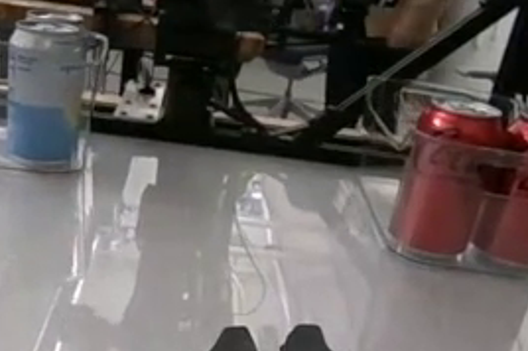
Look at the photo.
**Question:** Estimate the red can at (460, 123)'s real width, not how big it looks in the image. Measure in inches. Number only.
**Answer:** 2.3

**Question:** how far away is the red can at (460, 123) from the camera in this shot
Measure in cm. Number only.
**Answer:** 48.4

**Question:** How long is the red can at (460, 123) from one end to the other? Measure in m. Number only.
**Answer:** 0.124

